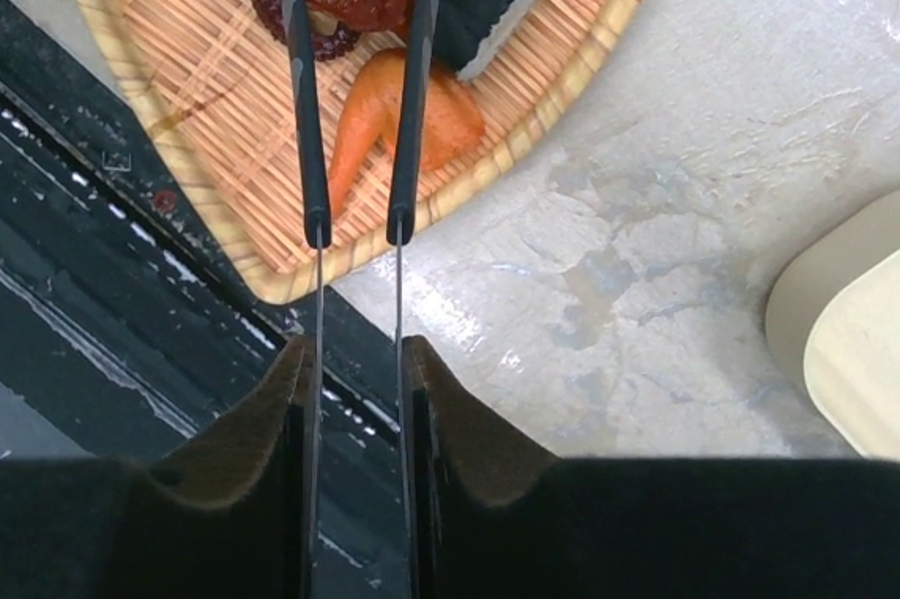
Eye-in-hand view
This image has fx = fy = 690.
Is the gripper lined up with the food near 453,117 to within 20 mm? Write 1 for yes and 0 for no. 0
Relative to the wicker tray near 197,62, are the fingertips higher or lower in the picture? lower
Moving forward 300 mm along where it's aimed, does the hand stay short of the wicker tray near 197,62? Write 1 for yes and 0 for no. 0
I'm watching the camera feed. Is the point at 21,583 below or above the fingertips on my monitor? below
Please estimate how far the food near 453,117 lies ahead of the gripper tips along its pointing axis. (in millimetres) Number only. 116
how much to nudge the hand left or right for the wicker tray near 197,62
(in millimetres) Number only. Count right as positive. -63
